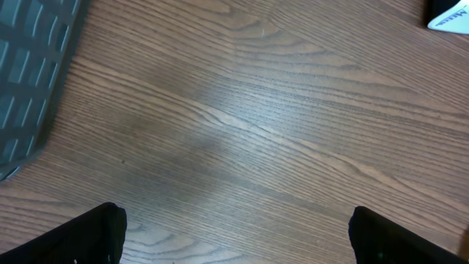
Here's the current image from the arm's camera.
Q: whats the distance to the white barcode scanner @ (x=448, y=10) from the gripper fingers
Use a full sentence.
A: The straight-line distance between the gripper tips and the white barcode scanner @ (x=448, y=10) is 36.7 cm.
